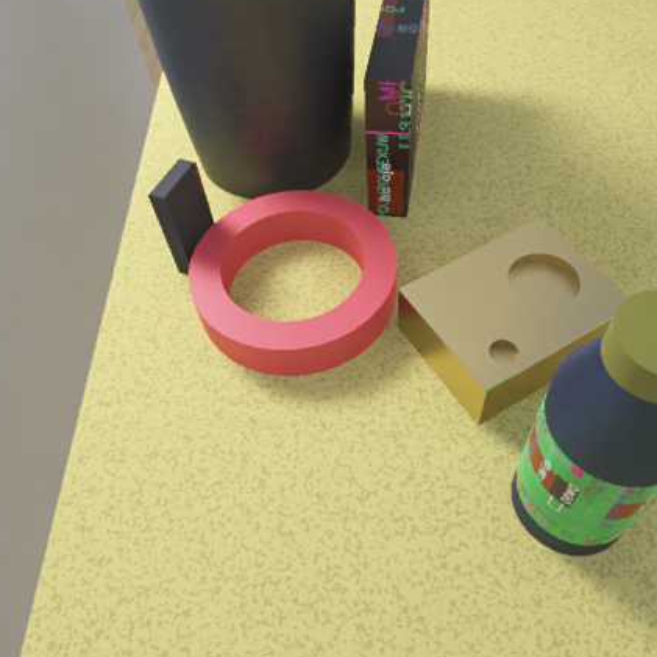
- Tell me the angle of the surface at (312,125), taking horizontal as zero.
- 86°.
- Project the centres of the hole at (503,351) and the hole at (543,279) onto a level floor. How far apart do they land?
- 0.05 meters.
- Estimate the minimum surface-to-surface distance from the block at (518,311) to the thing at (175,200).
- 0.12 meters.
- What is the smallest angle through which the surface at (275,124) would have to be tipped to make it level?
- 87°.
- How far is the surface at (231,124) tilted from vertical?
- 3°.
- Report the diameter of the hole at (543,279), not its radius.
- 0.03 meters.
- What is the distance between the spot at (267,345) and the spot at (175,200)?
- 0.09 meters.
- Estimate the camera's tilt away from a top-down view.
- 35°.
